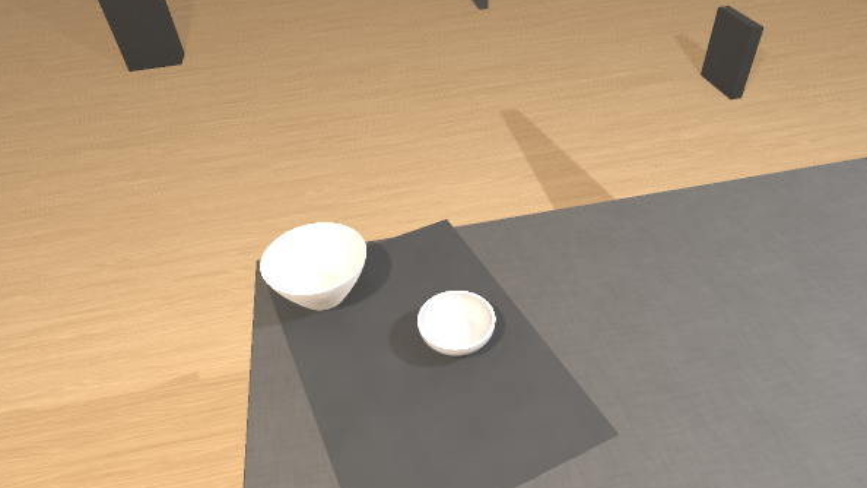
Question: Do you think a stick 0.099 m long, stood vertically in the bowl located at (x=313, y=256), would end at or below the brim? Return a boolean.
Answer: false

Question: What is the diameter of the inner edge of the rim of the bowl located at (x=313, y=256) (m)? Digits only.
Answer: 0.124

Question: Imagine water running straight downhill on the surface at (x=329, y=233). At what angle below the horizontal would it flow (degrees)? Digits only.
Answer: 68

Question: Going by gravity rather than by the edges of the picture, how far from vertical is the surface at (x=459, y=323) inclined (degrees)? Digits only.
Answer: 88

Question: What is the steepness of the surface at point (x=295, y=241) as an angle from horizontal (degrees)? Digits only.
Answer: 67

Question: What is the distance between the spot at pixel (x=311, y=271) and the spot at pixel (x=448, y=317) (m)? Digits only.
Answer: 0.197

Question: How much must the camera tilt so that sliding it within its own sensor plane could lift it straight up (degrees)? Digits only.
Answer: 41

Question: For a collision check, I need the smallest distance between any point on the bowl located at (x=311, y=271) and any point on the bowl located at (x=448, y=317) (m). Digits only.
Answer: 0.085

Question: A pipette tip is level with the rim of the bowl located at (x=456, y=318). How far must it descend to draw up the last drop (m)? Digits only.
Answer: 0.026

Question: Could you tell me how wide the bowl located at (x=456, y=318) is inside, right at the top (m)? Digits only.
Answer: 0.081

